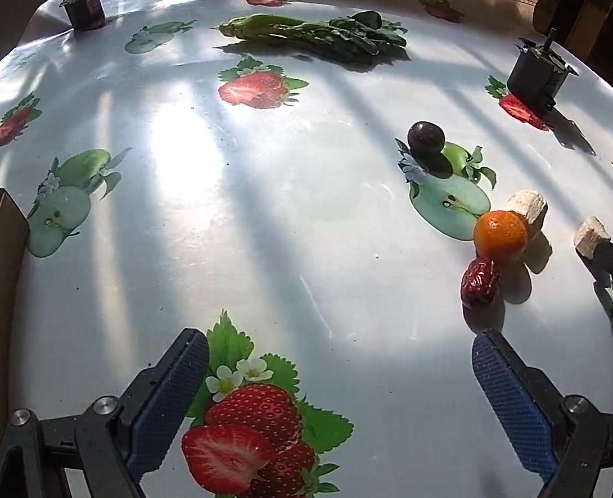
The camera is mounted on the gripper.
farther from camera (pixel (244, 60) vs pixel (480, 58)) ... pixel (480, 58)
measured depth of pixel (546, 274) (millimetres) ... 178
camera-to-pixel (488, 13) distance (millimetres) ... 414
pixel (282, 381) distance to camera (millimetres) ... 145
distance from pixel (238, 385) to pixel (282, 381) (millimetres) ... 19
estimated depth of pixel (238, 385) (millimetres) ... 142
